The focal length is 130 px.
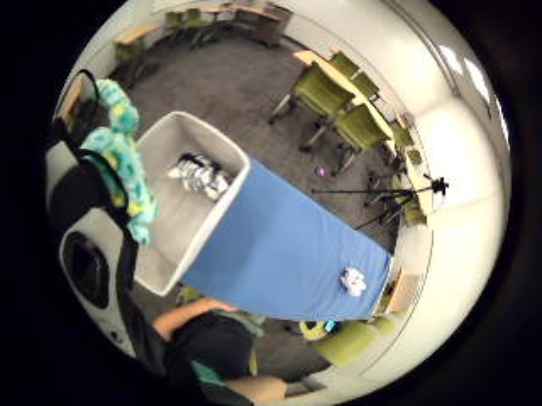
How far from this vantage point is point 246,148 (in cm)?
112.2

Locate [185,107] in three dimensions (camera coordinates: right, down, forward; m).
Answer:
(-0.917, -0.903, 0.951)

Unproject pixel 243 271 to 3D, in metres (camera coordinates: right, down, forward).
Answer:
(-0.094, 0.223, 0.333)

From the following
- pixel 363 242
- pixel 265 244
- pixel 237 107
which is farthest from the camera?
pixel 237 107

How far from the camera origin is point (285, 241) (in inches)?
15.71

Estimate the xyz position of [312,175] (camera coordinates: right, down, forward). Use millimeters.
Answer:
(403, -221, 1345)

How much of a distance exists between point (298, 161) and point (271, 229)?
1.06 metres

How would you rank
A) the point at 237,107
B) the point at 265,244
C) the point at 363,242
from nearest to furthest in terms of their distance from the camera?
the point at 265,244, the point at 363,242, the point at 237,107

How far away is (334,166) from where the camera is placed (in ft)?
4.93

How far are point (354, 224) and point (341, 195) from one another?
44.0 centimetres

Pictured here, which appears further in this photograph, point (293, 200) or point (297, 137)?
point (297, 137)

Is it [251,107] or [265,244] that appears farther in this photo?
[251,107]

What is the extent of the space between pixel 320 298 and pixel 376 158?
274.4 cm

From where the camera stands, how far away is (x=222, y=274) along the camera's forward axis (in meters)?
0.31

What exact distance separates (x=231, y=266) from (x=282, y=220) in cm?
20.9

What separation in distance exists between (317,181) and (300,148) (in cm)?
41.6

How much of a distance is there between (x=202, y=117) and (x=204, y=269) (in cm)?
130.5

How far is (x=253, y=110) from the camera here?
4.047ft

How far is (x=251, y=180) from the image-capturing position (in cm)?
40.5

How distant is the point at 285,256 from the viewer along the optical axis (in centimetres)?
38.9

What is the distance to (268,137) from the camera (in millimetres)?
1230

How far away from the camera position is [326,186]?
1.39 metres

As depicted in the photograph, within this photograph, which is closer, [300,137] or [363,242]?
[363,242]
